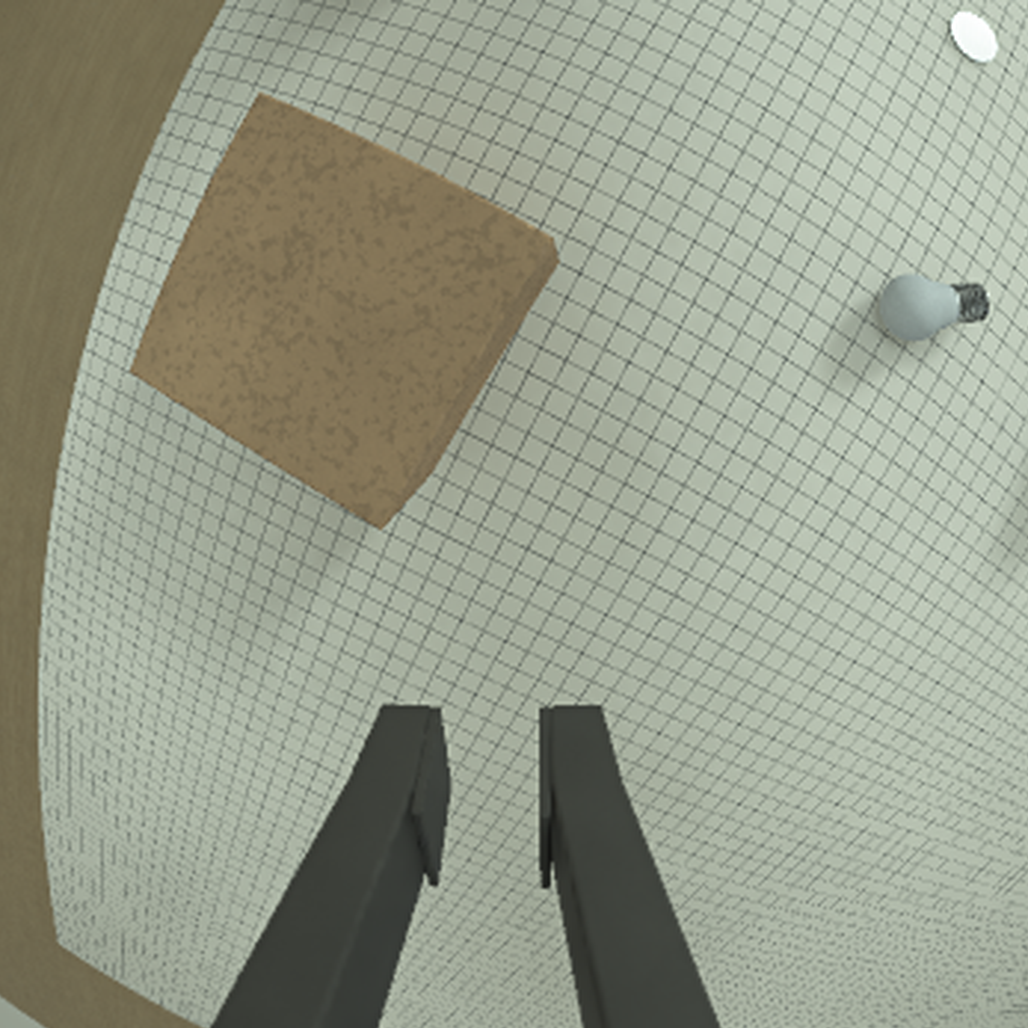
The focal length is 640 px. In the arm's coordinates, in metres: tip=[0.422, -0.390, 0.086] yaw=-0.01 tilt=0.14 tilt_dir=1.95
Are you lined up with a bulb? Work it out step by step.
Bulb: pixel (931, 306)
Where the gripper would land: (530, 551)
Error right in the image ≈ 0.127 m
Error up in the image ≈ 0.089 m
Image right, in the arm's axes = (cos(yaw), sin(yaw)) = (cos(-0.01), sin(-0.01)) = (1.000, -0.010)
Image up, in the arm's axes = (-sin(yaw), cos(yaw)) = (0.010, 1.000)
Move = error right × image right + error up × image up = 0.127 × (1.000, -0.010) + 0.089 × (0.010, 1.000) = (0.128, 0.088) m
Target = tip + move = (0.422, -0.390) + (0.128, 0.088) = (0.550, -0.302) m
Length of the move = √(0.128² + 0.088²) = 0.155 m
Lined up (within 0.02 m)? 0.155 ≥ 0.02, so no
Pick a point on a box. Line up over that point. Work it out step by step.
Box: pixel (339, 306)
Where the gripper would land: (530, 551)
Error right in the image ≈ -0.040 m
Error up in the image ≈ 0.084 m
Image right, in the arm's axes = (cos(yaw), sin(yaw)) = (cos(-0.01), sin(-0.01)) = (1.000, -0.010)
Image up, in the arm's axes = (-sin(yaw), cos(yaw)) = (0.010, 1.000)
Move = error right × image right + error up × image up = -0.040 × (1.000, -0.010) + 0.084 × (0.010, 1.000) = (-0.039, 0.084) m
Target = tip + move = (0.422, -0.390) + (-0.039, 0.084) = (0.383, -0.306) m
Length of the move = √((-0.039)² + 0.084²) = 0.093 m
Lined up to begin with (within 0.02 m)? 0.093 ≥ 0.02, so no
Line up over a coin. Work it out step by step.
Coin: pixel (973, 37)
Where the gripper would land: (530, 551)
Error right in the image ≈ 0.164 m
Error up in the image ≈ 0.200 m
Image right, in the arm's axes = (cos(yaw), sin(yaw)) = (cos(-0.01), sin(-0.01)) = (1.000, -0.010)
Image up, in the arm's axes = (-sin(yaw), cos(yaw)) = (0.010, 1.000)
Move = error right × image right + error up × image up = 0.164 × (1.000, -0.010) + 0.200 × (0.010, 1.000) = (0.166, 0.198) m
Target = tip + move = (0.422, -0.390) + (0.166, 0.198) = (0.588, -0.192) m
Length of the move = √(0.166² + 0.198²) = 0.258 m
Lined up to begin with (within 0.02 m)? 0.258 ≥ 0.02, so no
